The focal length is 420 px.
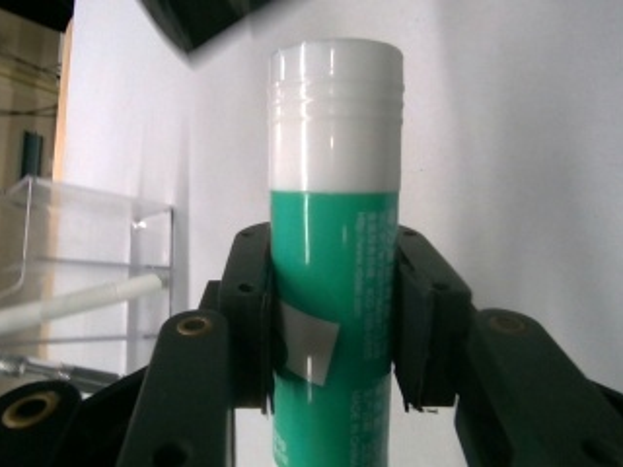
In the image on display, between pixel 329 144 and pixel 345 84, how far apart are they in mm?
11

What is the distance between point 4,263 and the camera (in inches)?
9.25

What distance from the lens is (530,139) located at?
139mm

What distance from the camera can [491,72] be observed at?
0.491 feet

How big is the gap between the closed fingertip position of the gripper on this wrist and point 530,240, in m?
0.07

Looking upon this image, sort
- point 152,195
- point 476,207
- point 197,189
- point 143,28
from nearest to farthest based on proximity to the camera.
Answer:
point 476,207 < point 197,189 < point 152,195 < point 143,28

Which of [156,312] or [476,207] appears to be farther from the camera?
[156,312]

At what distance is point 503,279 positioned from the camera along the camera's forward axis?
0.14 m

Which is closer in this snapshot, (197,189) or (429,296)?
(429,296)

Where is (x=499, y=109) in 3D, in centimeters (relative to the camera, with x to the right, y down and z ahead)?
(6.3, -4.2, 14.7)

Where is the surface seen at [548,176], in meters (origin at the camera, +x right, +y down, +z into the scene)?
(0.072, -0.018, 0.135)

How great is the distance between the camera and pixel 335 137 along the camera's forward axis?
0.07m

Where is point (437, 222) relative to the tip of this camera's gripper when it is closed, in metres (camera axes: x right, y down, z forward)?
(0.044, -0.011, 0.042)

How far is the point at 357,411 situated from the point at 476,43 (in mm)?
134

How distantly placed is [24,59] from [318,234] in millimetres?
1672

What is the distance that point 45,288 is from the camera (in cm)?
20.2

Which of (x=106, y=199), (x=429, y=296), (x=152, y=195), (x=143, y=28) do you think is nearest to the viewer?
(x=429, y=296)

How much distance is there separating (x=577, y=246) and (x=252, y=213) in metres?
0.14

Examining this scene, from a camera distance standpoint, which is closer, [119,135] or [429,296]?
[429,296]

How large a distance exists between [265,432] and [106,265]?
0.12m

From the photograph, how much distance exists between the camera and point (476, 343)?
0.07 m

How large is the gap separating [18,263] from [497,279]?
0.831 feet

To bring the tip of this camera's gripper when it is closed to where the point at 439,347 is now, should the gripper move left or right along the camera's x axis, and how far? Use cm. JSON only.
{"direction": "right", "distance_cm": 2.1}

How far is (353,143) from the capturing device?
7.6 centimetres

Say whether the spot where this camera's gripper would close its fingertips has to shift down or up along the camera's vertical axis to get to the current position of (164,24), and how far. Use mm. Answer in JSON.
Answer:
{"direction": "up", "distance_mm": 53}

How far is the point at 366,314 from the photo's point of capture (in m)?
0.08

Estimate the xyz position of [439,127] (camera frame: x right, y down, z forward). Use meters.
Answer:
(0.047, -0.039, 0.160)
